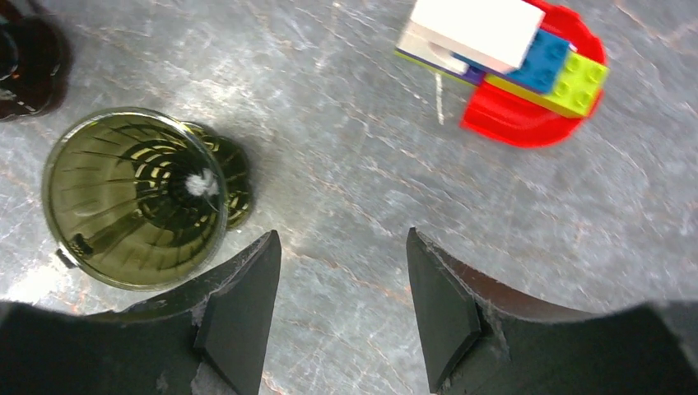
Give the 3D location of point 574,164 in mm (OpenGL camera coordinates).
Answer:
(179, 27, -278)

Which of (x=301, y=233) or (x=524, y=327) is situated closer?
(x=524, y=327)

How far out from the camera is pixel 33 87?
0.853 ft

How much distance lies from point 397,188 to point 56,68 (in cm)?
27.1

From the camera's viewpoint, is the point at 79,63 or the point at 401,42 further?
the point at 79,63

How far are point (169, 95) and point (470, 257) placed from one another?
0.27m

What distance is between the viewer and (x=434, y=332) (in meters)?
0.10

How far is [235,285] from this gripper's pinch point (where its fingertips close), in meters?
0.07

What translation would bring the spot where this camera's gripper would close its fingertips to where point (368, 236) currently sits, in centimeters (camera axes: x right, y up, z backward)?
(1.9, -1.4, -13.8)

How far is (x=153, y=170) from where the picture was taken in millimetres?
251

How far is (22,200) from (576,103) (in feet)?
1.36

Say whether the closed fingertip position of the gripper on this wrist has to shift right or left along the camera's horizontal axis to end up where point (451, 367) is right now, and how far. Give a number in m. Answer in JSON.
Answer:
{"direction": "right", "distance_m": 0.027}

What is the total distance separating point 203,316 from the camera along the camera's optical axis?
7.0 centimetres

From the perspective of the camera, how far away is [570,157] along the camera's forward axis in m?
0.28

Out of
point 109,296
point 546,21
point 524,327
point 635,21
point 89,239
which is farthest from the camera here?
point 109,296

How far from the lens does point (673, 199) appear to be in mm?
283

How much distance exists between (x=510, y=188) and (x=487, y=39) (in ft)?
0.43

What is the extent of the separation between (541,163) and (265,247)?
0.24m

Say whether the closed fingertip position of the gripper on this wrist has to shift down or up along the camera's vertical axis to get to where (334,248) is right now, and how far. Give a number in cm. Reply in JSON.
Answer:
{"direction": "down", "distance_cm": 2.4}

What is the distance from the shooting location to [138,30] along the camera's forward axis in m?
0.26

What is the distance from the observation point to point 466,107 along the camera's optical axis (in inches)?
10.67

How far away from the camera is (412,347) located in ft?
0.99

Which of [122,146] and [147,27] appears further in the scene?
[147,27]

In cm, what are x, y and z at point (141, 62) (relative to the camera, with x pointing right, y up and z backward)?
(-15.6, 10.2, -26.6)

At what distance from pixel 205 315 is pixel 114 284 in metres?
0.17

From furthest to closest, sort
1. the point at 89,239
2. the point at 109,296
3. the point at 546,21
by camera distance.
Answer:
1. the point at 109,296
2. the point at 546,21
3. the point at 89,239

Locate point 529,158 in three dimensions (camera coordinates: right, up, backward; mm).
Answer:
(143, 32, -277)
